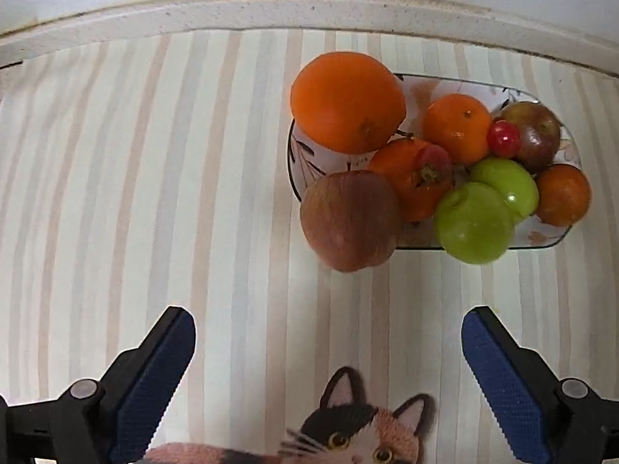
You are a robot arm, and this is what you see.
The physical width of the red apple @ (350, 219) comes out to 6 cm.
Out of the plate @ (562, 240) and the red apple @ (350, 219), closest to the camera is the red apple.
